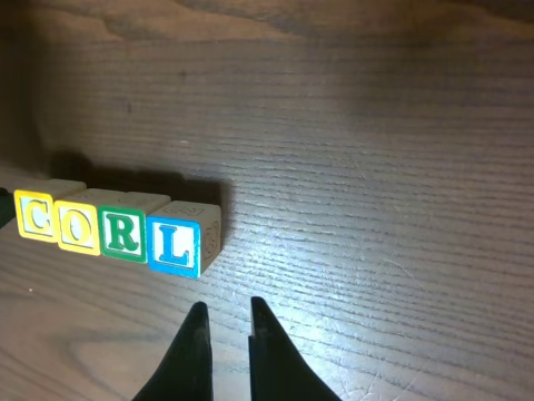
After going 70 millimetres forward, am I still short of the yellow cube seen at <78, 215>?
Yes

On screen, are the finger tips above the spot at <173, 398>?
Yes

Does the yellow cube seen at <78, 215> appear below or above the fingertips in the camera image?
Above

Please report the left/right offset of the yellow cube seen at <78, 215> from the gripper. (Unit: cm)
Left by 7.8 centimetres

